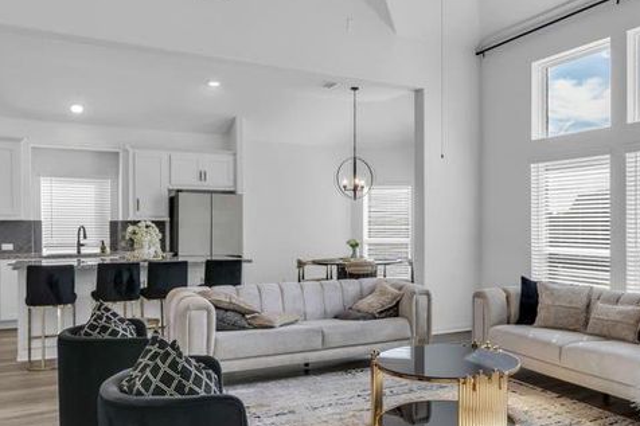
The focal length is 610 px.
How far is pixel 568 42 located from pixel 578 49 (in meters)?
0.16

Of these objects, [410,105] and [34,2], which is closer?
[34,2]

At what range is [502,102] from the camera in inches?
274

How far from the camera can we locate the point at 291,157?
32.2 ft

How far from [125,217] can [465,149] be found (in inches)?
186

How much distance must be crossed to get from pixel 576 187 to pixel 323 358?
3060mm

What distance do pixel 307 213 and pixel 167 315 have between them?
4695 millimetres

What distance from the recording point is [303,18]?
6.30 metres

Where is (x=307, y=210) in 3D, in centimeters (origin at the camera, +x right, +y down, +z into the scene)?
(-16, -4, 993)

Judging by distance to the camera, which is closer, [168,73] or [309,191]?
[168,73]

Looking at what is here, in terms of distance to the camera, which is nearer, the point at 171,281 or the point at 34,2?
the point at 34,2

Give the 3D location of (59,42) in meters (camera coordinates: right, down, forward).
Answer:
(-2.38, -1.60, 6.17)

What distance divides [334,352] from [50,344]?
9.66 feet

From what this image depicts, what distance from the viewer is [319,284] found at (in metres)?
6.11

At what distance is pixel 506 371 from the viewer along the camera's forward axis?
3591 mm

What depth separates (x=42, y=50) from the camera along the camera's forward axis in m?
6.75

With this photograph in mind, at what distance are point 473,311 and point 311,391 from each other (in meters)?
1.62

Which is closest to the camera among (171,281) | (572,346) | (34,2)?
(572,346)

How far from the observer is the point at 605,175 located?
568cm

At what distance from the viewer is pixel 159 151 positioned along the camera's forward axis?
8.88m

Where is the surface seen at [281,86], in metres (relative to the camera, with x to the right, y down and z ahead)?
(-0.44, -1.58, 7.82)

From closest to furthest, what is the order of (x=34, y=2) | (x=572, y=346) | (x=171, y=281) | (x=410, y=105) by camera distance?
(x=572, y=346) → (x=34, y=2) → (x=171, y=281) → (x=410, y=105)

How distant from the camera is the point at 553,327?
4.98 metres
